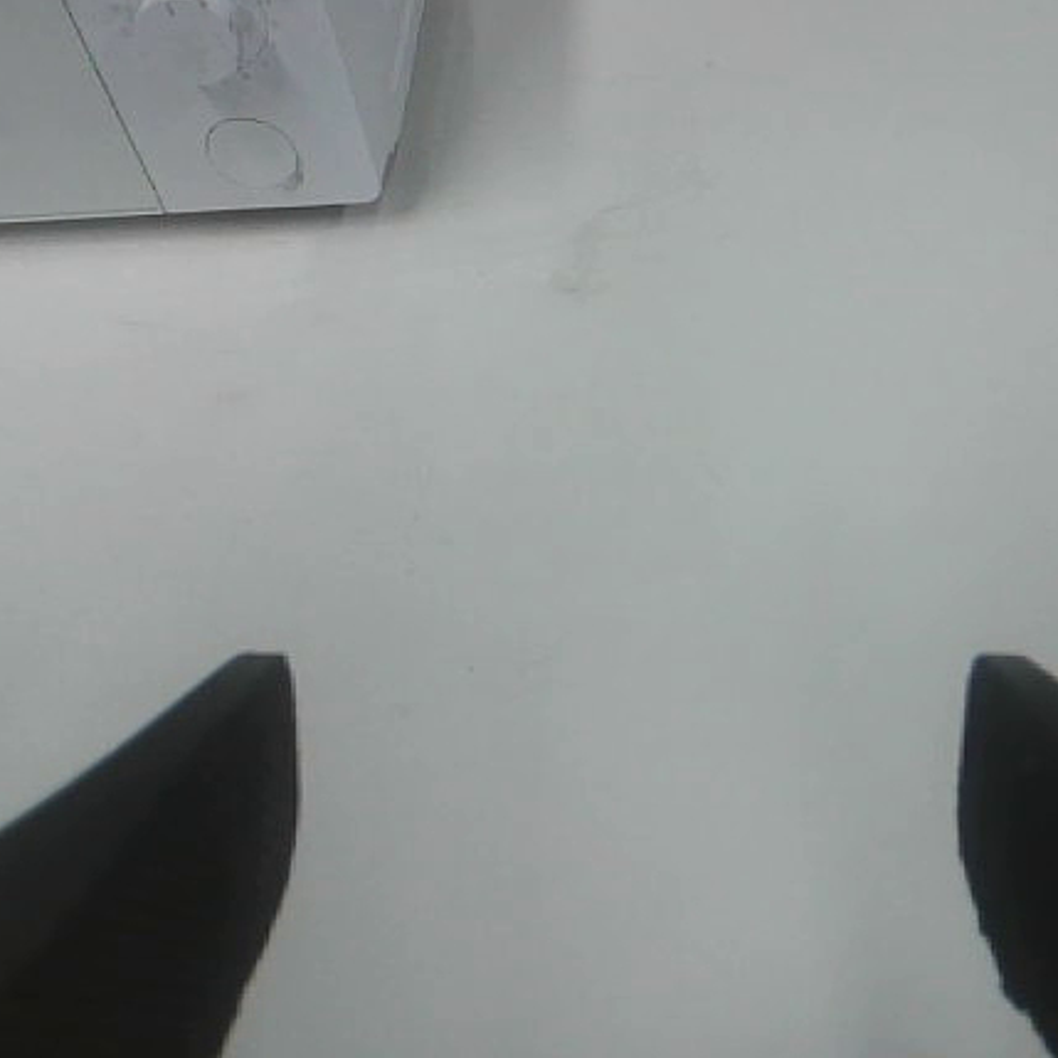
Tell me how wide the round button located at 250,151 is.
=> 0.036 m
